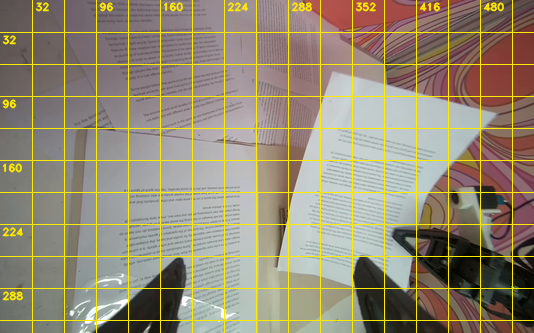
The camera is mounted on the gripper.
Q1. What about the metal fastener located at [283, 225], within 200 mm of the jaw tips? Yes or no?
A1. no

